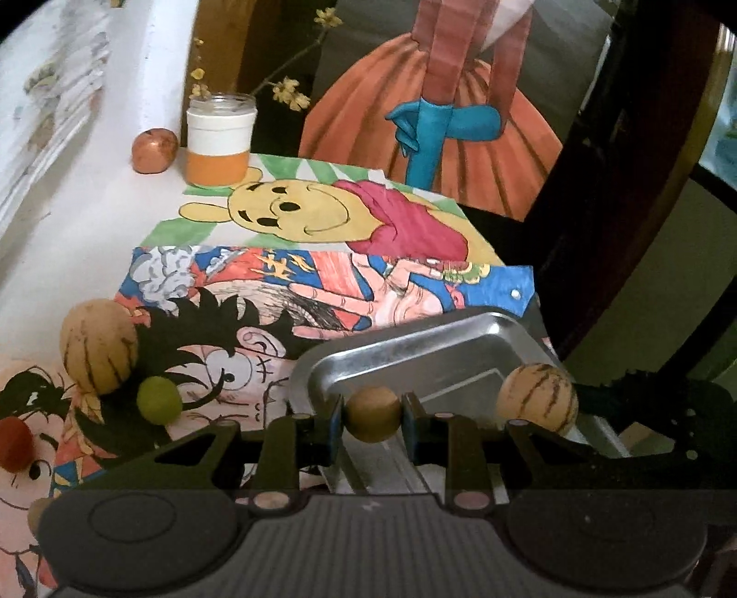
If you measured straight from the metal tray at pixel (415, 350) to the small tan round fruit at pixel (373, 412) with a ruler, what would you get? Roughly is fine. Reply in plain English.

Roughly 11 centimeters.

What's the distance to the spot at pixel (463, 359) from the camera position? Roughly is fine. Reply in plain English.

Looks like 25 centimeters.

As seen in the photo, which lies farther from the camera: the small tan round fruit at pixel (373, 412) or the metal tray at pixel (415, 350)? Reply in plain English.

The metal tray, by depth.

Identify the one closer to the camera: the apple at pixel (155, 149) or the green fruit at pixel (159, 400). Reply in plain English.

The green fruit is closer to the camera.

